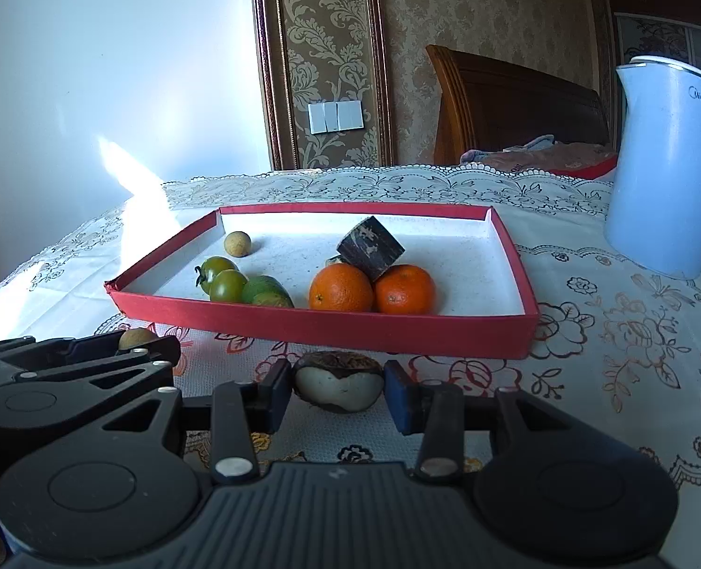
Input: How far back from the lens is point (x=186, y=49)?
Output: 27.5 inches.
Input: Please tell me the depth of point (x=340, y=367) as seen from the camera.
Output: 5.1 inches.
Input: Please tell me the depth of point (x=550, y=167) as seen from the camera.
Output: 40.3 inches.
